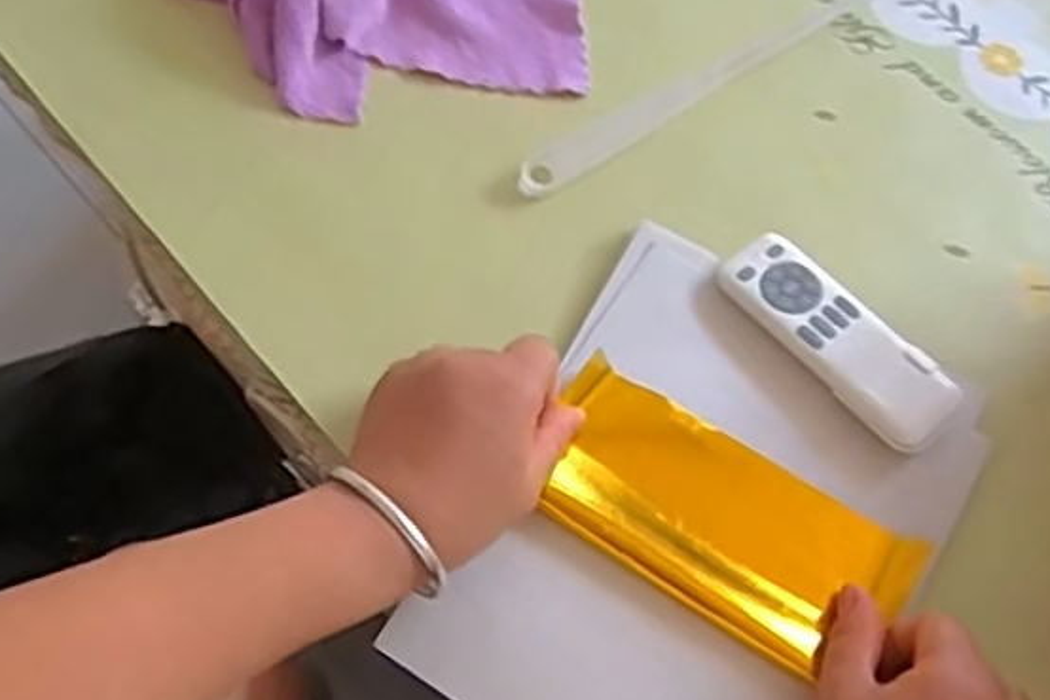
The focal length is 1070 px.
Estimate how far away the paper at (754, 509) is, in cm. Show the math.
Edges: (562, 398), (908, 597)
Real size ≈ 18.0 cm
Size in pixels = √((908 − 562)² + (597 − 398)²) = 399 px
Depth = focal length × real size / size in pixels = 1070 × 18.0 / 399 = 48.3 cm
